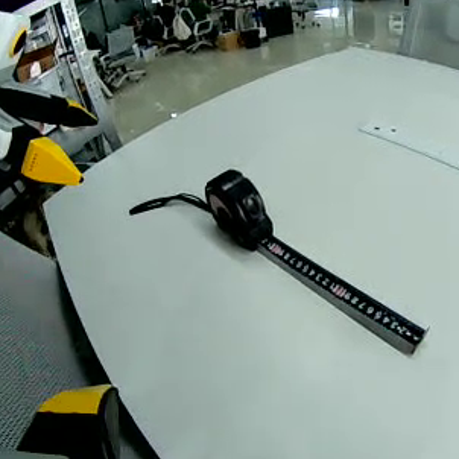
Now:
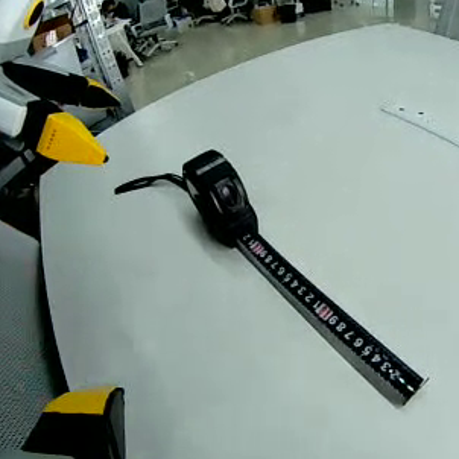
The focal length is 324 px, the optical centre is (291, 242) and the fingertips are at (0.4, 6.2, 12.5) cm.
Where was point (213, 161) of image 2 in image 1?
[234, 179]
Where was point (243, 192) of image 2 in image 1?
[261, 202]
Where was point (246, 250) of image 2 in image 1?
[267, 251]
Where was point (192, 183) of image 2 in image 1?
[218, 197]
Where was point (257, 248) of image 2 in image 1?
[275, 249]
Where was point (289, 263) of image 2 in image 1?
[307, 258]
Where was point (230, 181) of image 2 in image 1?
[252, 194]
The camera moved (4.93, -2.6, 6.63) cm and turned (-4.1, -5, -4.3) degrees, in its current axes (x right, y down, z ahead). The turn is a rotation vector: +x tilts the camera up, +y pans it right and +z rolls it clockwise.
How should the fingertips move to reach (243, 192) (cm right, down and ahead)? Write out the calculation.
Match in image 1: (261, 202)
Lens distortion: small
Corrected for the turn = (261, 202) rotated by (4.1, 5, 4.3) degrees = (293, 177)
Parallax in x = 293 - 243 = 50 px
Pixels from centre = 293 - 291 = 2 px
Depth = (focal length * move right - pixels from centre * move ahead) / parallax = (324 * 4.93 - 2 * 6.63) / 50 = (1597.32 - 13.26) / 50 = 1584.06 / 50 = 31.7 cm
Right of the camera = (x - centre x) * depth / focal length = (243 - 291) * 31.7 / 324 = -4.7 cm
Down from the camera = (y - centre y) * depth / focal length = (192 - 242) * 31.7 / 324 = -4.9 cm
From the fingertips = (right, down, depth) - fingertips = (-4.7, -4.9, 31.7) - (0.4, 6.2, 12.5) = (-5.1, -11.1, 19.2) cm
Would closing now pinch that exact spot? no
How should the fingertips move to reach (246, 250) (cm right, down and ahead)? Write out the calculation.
Match in image 1: (267, 251)
Lens distortion: small
Corrected for the turn = (267, 251) rotated by (4.1, 5, 4.3) degrees = (296, 227)
Parallax in x = 296 - 246 = 50 px
Pixels from centre = 296 - 291 = 5 px
Depth = (focal length * move right - pixels from centre * move ahead) / parallax = (324 * 4.93 - 5 * 6.63) / 50 = (1597.32 - 33.15) / 50 = 1564.17 / 50 = 31.3 cm
Right of the camera = (x - centre x) * depth / focal length = (246 - 291) * 31.3 / 324 = -4.3 cm
Down from the camera = (y - centre y) * depth / focal length = (250 - 242) * 31.3 / 324 = 0.8 cm
From the fingertips = (right, down, depth) - fingertips = (-4.3, 0.8, 31.3) - (0.4, 6.2, 12.5) = (-4.7, -5.4, 18.8) cm
Would closing now pinch that exact spot? no
